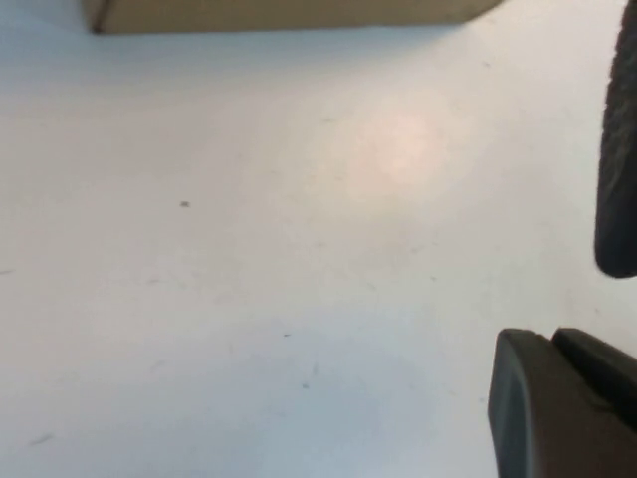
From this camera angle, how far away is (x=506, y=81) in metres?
0.487

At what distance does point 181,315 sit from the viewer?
30.7cm

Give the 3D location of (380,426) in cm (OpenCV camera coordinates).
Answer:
(3.8, 10.2, 35.3)

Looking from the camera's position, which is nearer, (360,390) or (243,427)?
(243,427)

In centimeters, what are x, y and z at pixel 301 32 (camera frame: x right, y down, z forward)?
(-0.9, -14.1, 39.0)

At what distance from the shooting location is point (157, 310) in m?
0.302

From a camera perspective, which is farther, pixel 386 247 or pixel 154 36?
pixel 386 247

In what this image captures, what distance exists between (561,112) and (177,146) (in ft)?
1.133

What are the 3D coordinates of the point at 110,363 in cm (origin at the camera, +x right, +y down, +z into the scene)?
(-9.6, 5.2, 28.5)

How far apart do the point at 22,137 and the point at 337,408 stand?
215mm

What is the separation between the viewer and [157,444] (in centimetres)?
28.8

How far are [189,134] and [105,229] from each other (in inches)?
2.84

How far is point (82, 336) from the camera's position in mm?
282

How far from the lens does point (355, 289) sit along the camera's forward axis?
0.367 metres

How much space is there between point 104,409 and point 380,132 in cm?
24.4

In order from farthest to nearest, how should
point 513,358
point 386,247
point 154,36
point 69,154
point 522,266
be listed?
1. point 522,266
2. point 386,247
3. point 154,36
4. point 69,154
5. point 513,358

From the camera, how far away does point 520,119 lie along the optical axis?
485 mm

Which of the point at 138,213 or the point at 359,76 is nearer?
the point at 138,213

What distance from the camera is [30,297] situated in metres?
0.275

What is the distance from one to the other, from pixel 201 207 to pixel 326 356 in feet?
0.359

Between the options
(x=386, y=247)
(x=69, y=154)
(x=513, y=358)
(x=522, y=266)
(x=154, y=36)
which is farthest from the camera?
(x=522, y=266)

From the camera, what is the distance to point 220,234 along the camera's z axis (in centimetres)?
32.9

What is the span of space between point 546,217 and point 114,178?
32.9 centimetres
